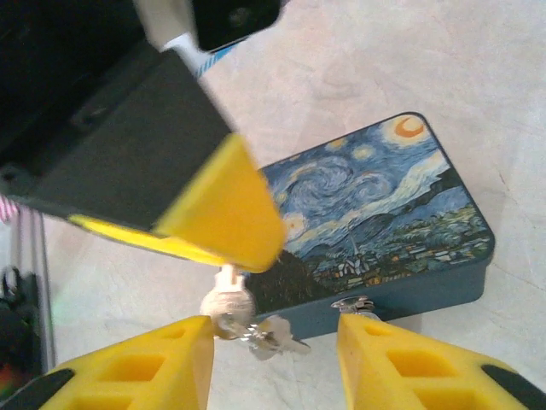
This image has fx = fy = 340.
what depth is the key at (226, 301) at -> 10.1 cm
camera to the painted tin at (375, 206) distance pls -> 22.1 cm
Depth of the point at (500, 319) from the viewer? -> 22.0 cm
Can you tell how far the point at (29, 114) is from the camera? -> 9.3 cm
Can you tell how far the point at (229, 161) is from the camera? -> 9.0 cm
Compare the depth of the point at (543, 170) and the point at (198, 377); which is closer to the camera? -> the point at (198, 377)
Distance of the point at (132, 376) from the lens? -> 7.3 cm
